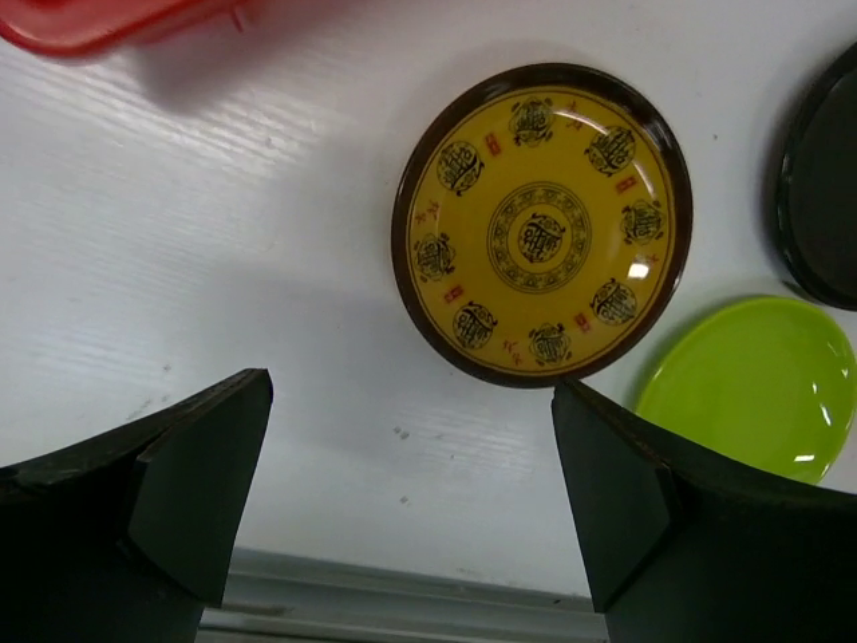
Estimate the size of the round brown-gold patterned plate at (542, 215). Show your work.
True size ≈ 15.2 cm
Edges: (489, 381), (593, 69)
Size in the image = √((593 − 489)² + (381 − 69)²) = 329 px
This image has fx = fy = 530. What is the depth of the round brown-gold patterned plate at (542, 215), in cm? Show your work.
Distance from the camera = focal length × true size ÷ size in the image = 530 × 15.2 ÷ 329 = 24.5 cm
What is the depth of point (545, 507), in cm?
31.0
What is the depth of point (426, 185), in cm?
23.8
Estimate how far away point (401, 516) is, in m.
0.293
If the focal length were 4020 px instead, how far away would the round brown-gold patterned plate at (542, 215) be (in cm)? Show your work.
Distance from the camera = focal length × true size ÷ size in the image = 4020 × 15.2 ÷ 329 = 185.7 cm
